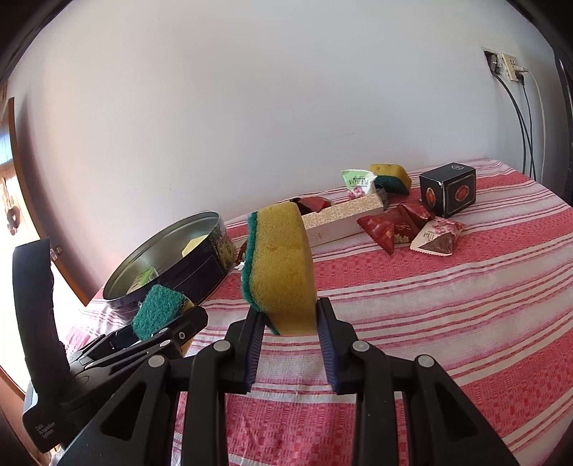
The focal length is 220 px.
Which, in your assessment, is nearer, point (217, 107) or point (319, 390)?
point (319, 390)

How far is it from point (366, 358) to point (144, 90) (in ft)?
2.084

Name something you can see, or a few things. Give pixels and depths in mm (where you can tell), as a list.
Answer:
- green sachet (358, 183): 294 mm
- black box (448, 188): 222 mm
- tin (172, 265)

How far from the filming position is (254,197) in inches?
19.56

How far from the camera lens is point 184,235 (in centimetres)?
46.1

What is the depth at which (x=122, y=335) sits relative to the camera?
0.489ft

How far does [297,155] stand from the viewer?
437 mm

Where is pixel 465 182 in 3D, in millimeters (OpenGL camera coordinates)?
(245, 89, -224)

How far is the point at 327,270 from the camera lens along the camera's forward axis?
0.829 feet

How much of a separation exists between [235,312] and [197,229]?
27.4 cm

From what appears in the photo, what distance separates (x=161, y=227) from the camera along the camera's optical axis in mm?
562

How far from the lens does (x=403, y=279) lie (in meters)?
0.197

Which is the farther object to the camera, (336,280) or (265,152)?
(265,152)

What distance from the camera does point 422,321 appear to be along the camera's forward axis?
0.495ft

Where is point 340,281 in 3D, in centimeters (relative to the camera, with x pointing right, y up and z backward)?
(5.5, -3.7, -23.0)

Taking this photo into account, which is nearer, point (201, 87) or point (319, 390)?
point (319, 390)

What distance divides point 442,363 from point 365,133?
0.431m

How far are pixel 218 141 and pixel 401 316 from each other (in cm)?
46.6
